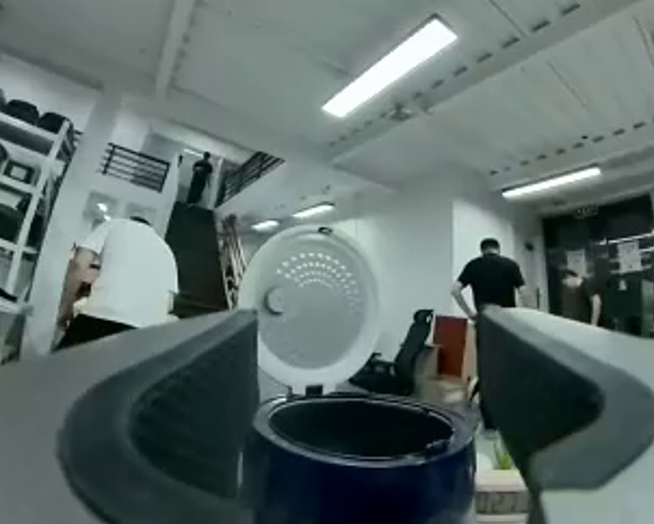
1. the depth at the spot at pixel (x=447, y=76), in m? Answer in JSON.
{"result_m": 2.185}
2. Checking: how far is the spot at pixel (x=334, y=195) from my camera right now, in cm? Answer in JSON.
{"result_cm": 531.3}
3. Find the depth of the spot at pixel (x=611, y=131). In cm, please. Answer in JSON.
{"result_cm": 248.8}
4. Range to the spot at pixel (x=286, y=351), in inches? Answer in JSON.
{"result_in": 21.0}
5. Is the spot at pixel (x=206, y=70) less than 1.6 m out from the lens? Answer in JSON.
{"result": false}
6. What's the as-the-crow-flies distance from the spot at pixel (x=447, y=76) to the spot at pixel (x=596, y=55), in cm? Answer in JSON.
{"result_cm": 121.7}
